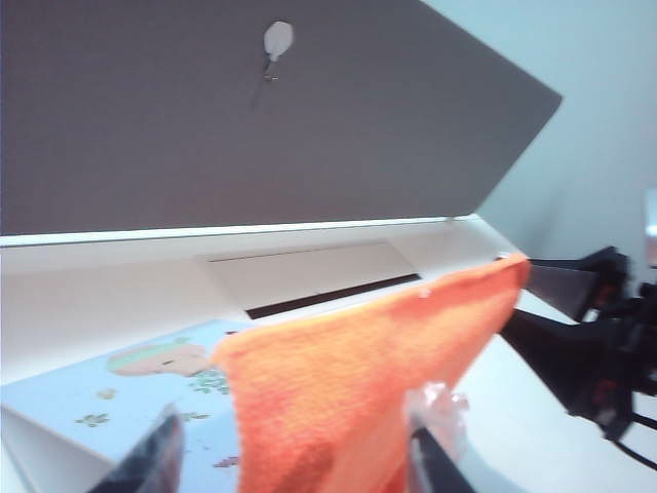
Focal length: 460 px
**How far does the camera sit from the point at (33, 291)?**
Approximately 393 mm.

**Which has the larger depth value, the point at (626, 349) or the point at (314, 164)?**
The point at (314, 164).

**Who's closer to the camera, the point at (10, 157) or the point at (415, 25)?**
The point at (10, 157).

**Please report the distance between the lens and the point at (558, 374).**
Approximately 289 mm.

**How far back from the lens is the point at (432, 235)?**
Approximately 947 mm.

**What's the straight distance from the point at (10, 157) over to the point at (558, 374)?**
Approximately 412 mm.

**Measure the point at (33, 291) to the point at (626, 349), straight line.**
Approximately 441 mm.

